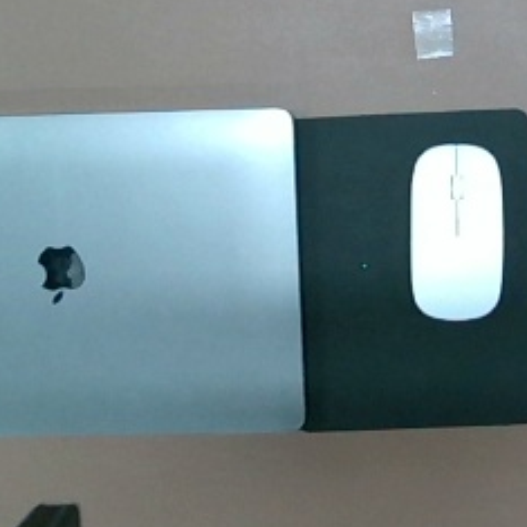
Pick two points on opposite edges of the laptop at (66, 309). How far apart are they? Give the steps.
True size ≈ 20.8 cm
Edge pixels: (62, 115), (70, 433)
Size in pixels = √((70 - 62)² + (433 - 115)²) = 318 px
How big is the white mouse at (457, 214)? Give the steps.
True size ≈ 11.3 cm
Edge pixels: (457, 144), (457, 319)
Size in pixels = 319 - 144 = 175 px
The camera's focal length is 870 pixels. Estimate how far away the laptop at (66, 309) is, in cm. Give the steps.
Depth = focal length × true size / size in pixels = 870 × 20.8 / 318 = 56.9 cm
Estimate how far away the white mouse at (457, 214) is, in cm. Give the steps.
Depth = focal length × true size / size in pixels = 870 × 11.3 / 175 = 56.2 cm
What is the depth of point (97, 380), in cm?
56.4
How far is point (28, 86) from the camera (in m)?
0.56
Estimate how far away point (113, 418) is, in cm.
56.6
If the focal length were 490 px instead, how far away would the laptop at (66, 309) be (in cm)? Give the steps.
Depth = focal length × true size / size in pixels = 490 × 20.8 / 318 = 32.1 cm
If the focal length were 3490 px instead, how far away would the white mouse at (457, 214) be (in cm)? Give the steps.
Depth = focal length × true size / size in pixels = 3490 × 11.3 / 175 = 225.4 cm
